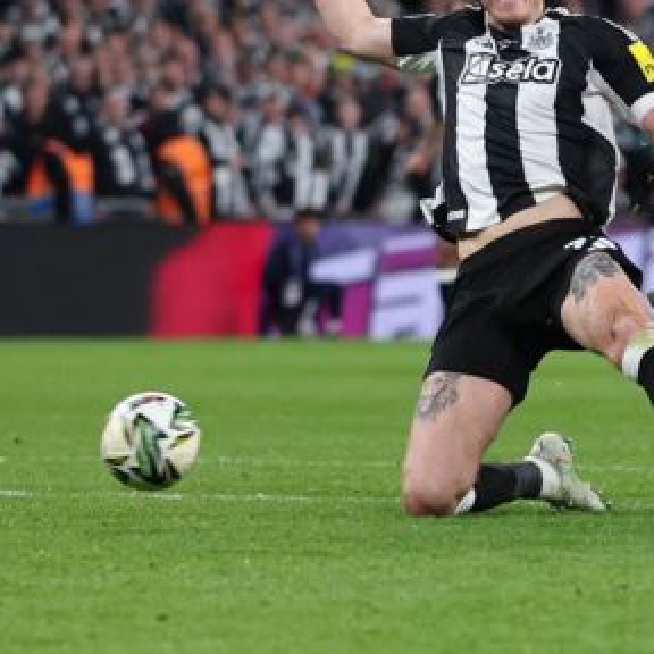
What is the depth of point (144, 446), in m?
16.274
